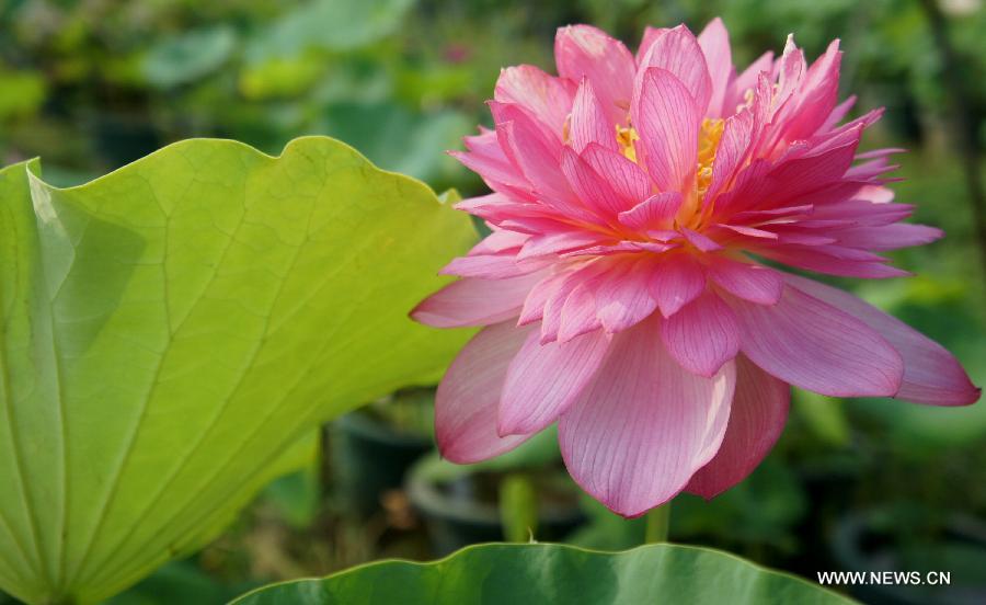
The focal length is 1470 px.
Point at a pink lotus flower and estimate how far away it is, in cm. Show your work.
Pixel: (671, 264)
Opposite edges: (438, 413), (876, 115)
Size in the image = sqrt((876 - 438)^2 + (413 - 115)^2) = 530 px
Real size: about 16.9 cm
Distance = focal length * real size / size in the image = 1470 * 16.9 / 530 = 46.9 cm
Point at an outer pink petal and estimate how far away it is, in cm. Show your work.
Pixel: (642, 425)
Opposite edges: (594, 495), (681, 371)
Size in the image = sqrt((681 - 594)^2 + (495 - 371)^2) = 151 px
Real size: about 4.7 cm
Distance = focal length * real size / size in the image = 1470 * 4.7 / 151 = 45.8 cm
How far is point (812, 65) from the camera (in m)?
0.475
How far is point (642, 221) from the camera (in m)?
0.466
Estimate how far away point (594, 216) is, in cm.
47.0
